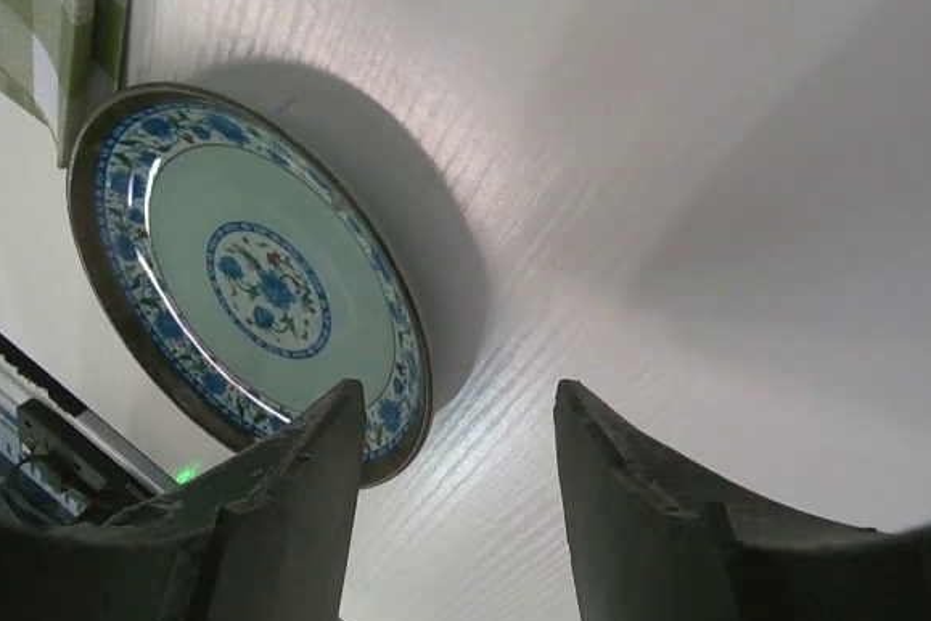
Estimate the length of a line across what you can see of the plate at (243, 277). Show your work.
True span ≈ 14.5 cm
Opposite edges: (108, 104), (395, 472)
Span in pixels = √((395 − 108)² + (472 − 104)²) = 467 px
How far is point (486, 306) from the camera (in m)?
0.182
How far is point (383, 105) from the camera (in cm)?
16.2
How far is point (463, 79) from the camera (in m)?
0.149
